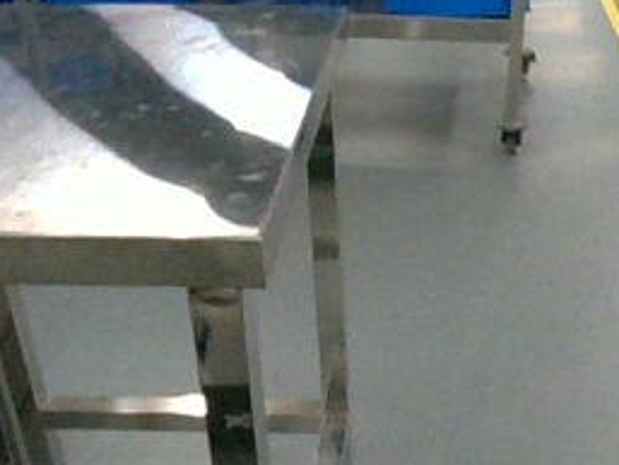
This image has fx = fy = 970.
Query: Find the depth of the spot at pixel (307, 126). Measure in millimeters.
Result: 847 mm
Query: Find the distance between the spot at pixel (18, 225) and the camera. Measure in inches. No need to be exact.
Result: 26 in
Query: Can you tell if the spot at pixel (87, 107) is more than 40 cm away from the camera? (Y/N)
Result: Y
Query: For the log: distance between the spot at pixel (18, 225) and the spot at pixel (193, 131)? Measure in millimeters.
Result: 200 mm
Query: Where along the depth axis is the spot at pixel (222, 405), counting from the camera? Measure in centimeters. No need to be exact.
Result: 71 cm
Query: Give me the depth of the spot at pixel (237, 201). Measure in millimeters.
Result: 691 mm
